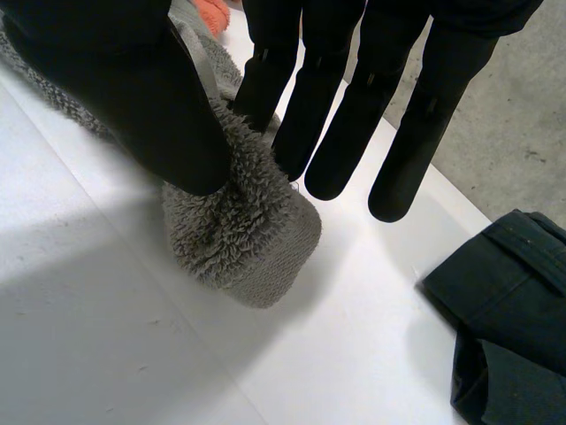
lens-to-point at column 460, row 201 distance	51.7 cm
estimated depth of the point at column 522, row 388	16.9 cm
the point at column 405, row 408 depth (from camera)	16.3 cm
